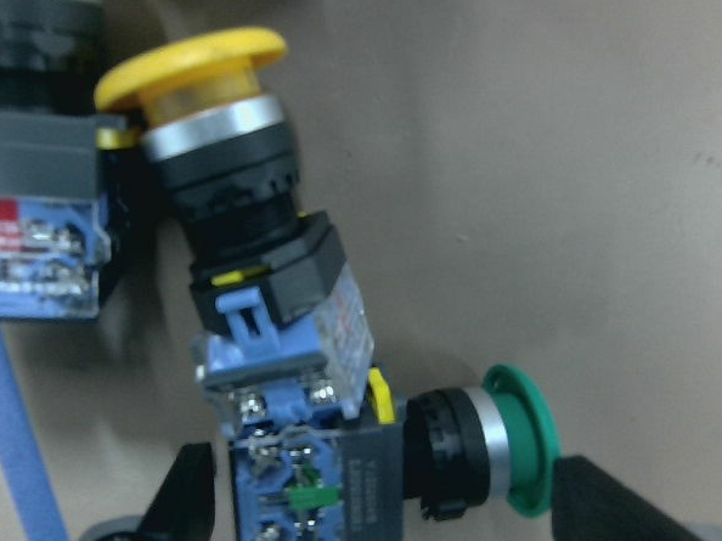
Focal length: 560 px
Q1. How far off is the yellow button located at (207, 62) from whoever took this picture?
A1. Roughly 4 inches.

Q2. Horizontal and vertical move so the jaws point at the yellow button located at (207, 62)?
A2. Left: 1 inch / up: 4 inches.

